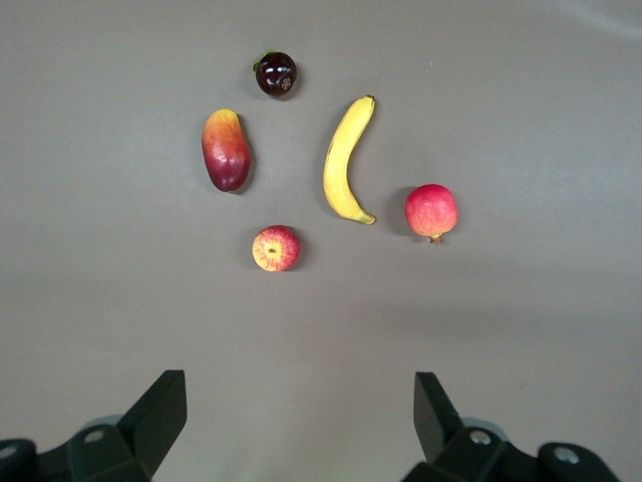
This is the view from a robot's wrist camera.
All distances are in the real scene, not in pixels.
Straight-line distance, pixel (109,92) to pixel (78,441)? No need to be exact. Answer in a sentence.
My estimate is 26 inches.
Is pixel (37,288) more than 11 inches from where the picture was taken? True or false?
True
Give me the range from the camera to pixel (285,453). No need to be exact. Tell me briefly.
Depth: 27 inches.
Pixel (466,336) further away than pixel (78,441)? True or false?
True
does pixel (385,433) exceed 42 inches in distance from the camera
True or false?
False
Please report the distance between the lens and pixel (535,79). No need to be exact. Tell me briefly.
23 inches from the camera.
